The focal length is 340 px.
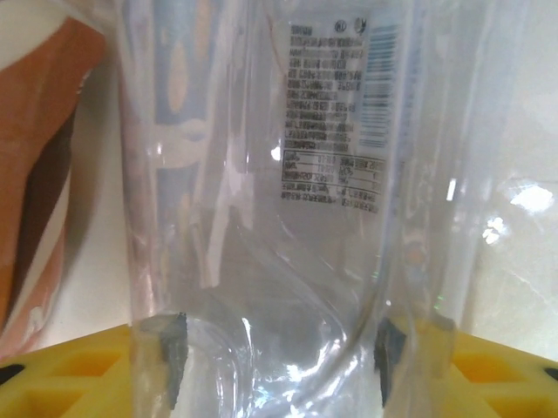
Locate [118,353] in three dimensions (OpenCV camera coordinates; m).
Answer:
(-0.033, 0.030, 0.070)

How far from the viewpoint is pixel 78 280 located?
0.110 meters

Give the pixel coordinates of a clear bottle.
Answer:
(261, 174)

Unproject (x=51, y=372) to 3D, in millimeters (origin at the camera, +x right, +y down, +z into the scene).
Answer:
(-41, 30, 62)

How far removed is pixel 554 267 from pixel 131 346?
108 millimetres

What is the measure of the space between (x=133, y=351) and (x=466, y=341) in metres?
0.071

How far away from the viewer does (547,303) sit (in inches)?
3.72

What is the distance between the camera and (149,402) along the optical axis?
70mm

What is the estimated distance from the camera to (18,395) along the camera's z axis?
5.6 centimetres

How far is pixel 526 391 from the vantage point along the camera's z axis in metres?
0.058

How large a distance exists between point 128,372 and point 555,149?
10.9cm

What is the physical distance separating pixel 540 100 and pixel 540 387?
6.7 cm

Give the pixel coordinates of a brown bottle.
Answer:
(36, 174)

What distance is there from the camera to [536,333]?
0.318 feet

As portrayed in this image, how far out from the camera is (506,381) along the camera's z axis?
6.2 centimetres

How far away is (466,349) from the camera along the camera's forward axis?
2.80 inches
